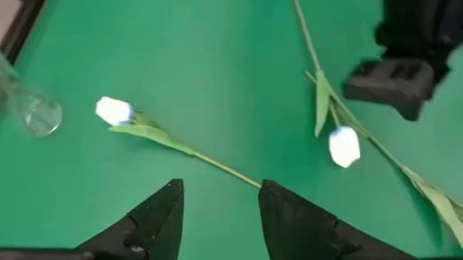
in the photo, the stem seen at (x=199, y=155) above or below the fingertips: Above.
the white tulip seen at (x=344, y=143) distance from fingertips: 32.1 cm.
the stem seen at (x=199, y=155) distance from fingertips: 27.8 cm.
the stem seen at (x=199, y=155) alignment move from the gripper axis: Right: 0.3 cm / down: 9.4 cm.
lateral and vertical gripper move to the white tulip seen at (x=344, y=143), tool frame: Right: 18.6 cm / down: 7.2 cm.
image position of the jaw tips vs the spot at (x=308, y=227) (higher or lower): Higher.
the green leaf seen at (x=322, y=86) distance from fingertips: 36.4 cm.
